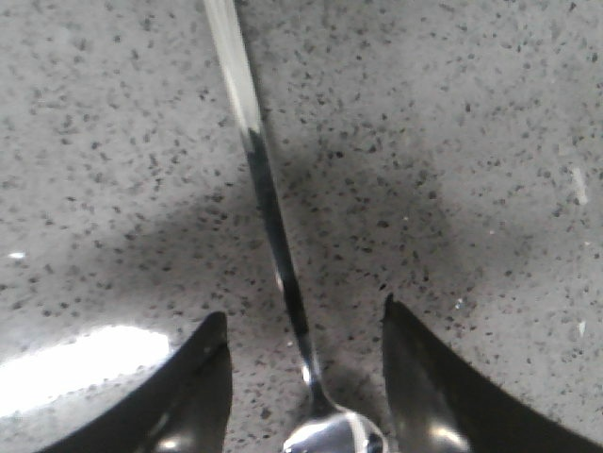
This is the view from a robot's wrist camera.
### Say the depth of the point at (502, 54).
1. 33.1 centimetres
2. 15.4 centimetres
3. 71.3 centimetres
2

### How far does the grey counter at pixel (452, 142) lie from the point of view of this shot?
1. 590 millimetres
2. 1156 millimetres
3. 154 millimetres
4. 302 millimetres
3

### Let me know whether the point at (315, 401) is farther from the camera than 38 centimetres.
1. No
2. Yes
1

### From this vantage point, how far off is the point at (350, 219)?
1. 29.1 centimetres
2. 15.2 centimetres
2

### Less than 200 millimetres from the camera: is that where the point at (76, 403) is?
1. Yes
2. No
1

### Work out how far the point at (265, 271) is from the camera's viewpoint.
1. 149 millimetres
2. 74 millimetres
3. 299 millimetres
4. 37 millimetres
1

